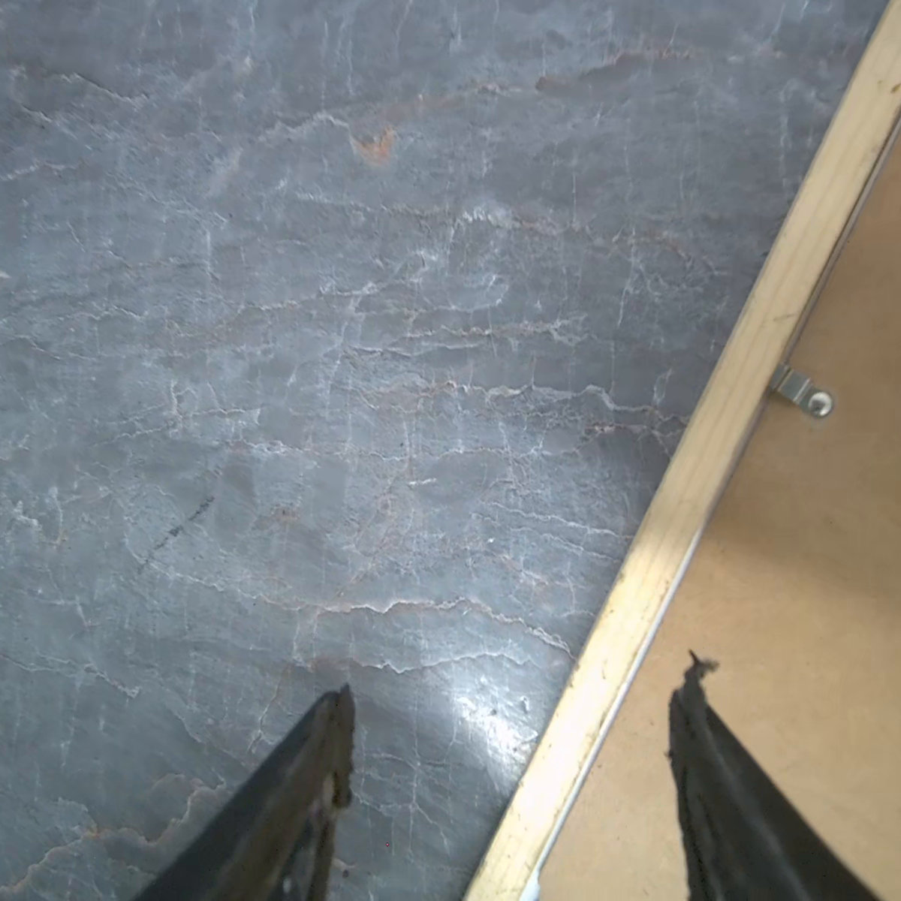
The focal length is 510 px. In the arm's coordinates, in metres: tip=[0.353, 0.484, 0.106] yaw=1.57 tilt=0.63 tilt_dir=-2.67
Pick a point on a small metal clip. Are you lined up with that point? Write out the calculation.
Small metal clip: pixel (794, 386)
Going straight down, the gripper lands at: (579, 608)
Error right in the picture ≈ 0.066 m
Error up in the picture ≈ 0.068 m
Picture right, in the arm's axes = (cos(yaw), sin(yaw)) = (cos(1.57), sin(1.57)) = (0.001, 1.000)
Picture up, in the arm's axes = (-sin(yaw), cos(yaw)) = (-1.000, 0.001)
Move = error right × picture right + error up × picture up = 0.066 × (0.001, 1.000) + 0.068 × (-1.000, 0.001) = (-0.068, 0.066) m
Target = tip + move = (0.353, 0.484) + (-0.068, 0.066) = (0.285, 0.550) m
Distance to move = √((-0.068)² + 0.066²) = 0.095 m
Lined up (within 0.02 m)? 0.095 ≥ 0.02, so no
